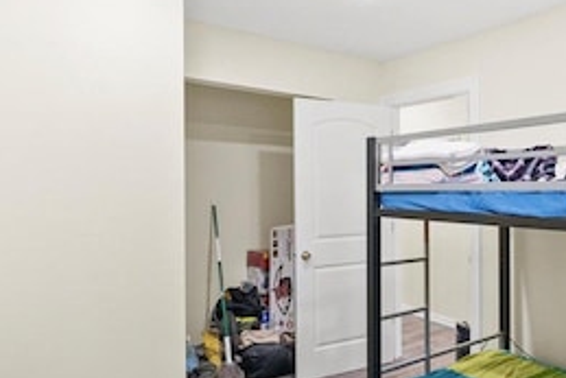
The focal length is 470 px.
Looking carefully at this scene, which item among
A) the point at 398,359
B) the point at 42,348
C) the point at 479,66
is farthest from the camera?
the point at 398,359

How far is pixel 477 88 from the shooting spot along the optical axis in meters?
2.94

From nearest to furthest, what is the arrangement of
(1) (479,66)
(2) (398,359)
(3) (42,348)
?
(3) (42,348)
(1) (479,66)
(2) (398,359)

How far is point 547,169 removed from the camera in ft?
5.21

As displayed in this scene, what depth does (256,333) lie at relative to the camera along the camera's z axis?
3.77 m

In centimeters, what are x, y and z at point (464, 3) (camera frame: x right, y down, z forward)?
(106, -105, 250)

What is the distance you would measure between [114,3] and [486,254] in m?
2.43

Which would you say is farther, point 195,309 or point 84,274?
point 195,309

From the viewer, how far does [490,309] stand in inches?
110

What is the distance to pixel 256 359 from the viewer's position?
348cm

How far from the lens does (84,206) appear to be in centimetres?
227

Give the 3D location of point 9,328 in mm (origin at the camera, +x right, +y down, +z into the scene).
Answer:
(-1024, 560, 2150)

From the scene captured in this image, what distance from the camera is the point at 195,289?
391cm

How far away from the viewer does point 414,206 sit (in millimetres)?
2008

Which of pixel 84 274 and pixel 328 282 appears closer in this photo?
pixel 84 274

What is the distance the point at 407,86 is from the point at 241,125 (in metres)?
1.41

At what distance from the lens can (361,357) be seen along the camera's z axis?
3.51m

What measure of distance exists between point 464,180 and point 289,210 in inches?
100

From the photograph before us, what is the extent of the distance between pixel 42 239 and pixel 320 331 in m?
1.89

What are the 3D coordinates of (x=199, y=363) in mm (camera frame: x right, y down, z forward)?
(-509, 1251, 3551)

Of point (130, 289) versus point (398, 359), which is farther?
point (398, 359)

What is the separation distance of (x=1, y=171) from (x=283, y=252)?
2318 millimetres

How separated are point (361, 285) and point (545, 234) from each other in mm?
1434
